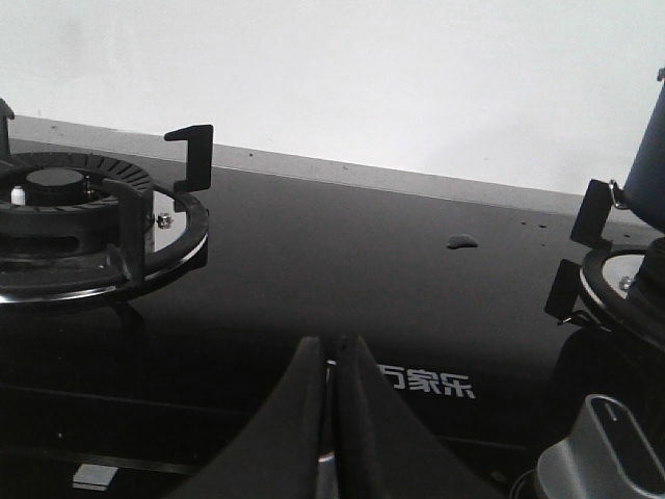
How far above or below the gripper's pointing line does the control knob at (601,457) sit in the in-hand camera?
a) 53 millimetres down
b) 53 millimetres up
a)
How far above or below the gripper's pointing line does the pot at (648,155) sit in the in-hand camera?
4 millimetres up
Looking at the gripper, is the pot at (648,155) off to its left or its right?
a) left
b) right
b)
